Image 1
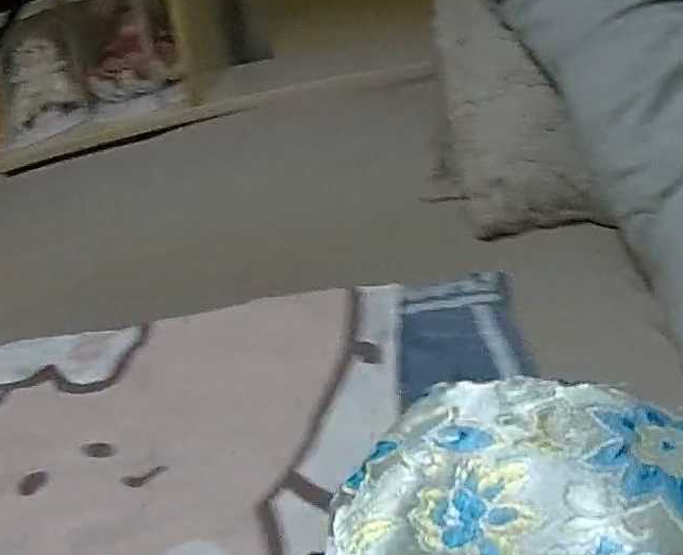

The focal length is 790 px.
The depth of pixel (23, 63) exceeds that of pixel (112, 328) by 0.49 m.
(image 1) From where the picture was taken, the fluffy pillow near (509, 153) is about 0.72 m away.
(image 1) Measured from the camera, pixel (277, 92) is 1.12 m away.
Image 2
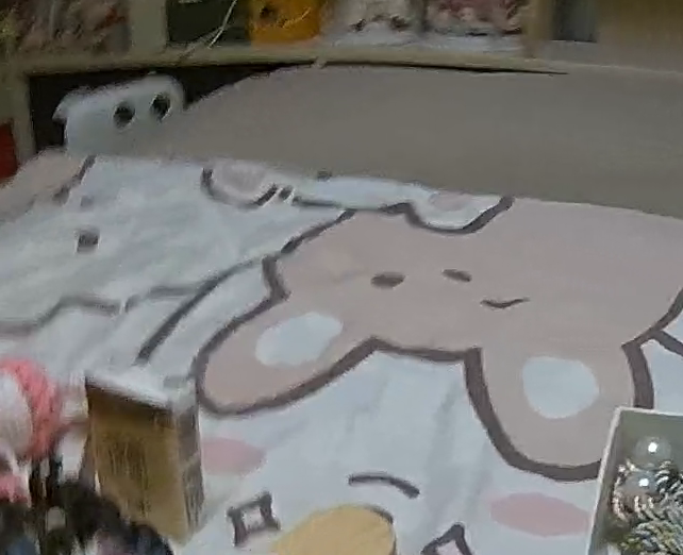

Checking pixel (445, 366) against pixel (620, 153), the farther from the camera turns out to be pixel (620, 153).
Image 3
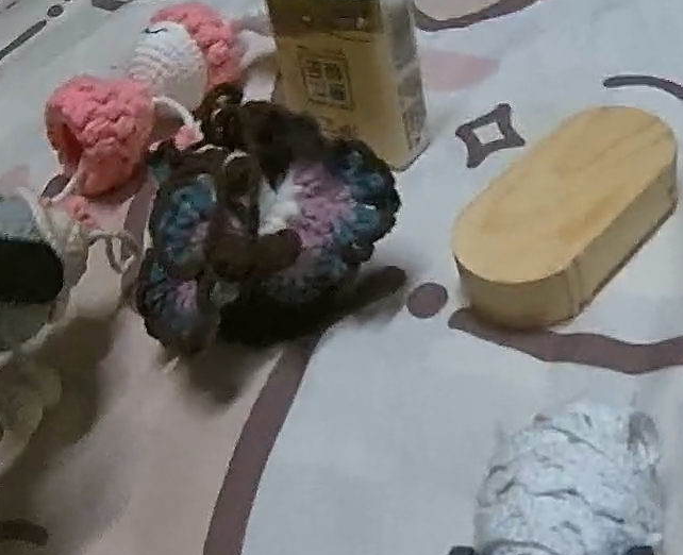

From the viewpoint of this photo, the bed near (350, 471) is 0.22 m away.
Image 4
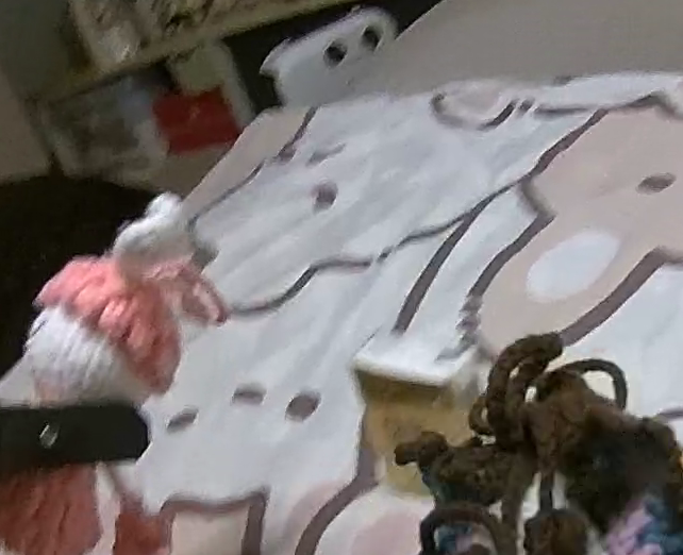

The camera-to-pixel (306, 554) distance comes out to 0.35 m.
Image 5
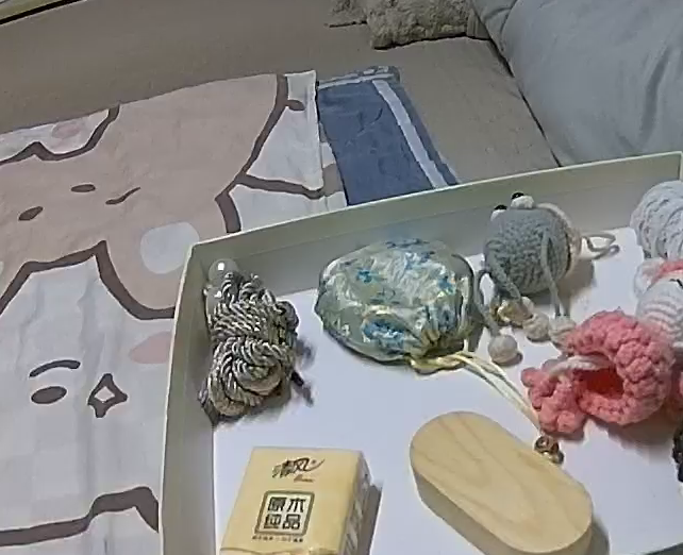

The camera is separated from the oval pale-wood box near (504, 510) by 0.31 m.
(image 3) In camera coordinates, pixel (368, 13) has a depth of 0.26 m.
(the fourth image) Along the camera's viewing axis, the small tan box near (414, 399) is 0.32 m out.
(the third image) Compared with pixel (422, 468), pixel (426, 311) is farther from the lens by 0.04 m.
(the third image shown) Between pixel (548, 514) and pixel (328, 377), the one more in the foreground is pixel (548, 514).
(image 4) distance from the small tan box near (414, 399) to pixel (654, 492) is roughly 0.21 m
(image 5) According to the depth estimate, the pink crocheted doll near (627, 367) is 0.33 m from the camera.
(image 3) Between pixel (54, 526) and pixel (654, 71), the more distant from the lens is pixel (654, 71).
